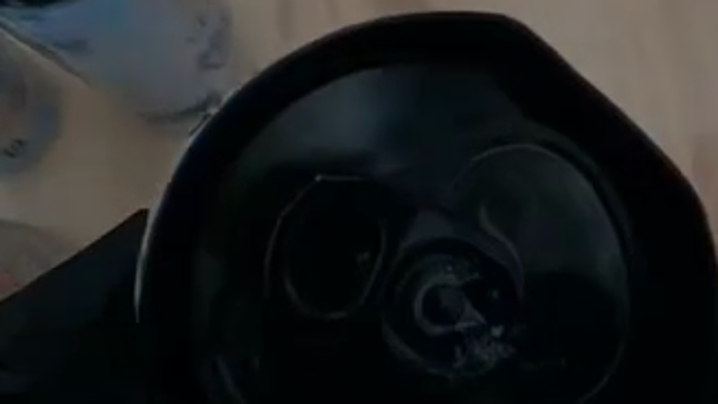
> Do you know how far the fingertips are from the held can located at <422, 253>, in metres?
Distance is 0.041 m.
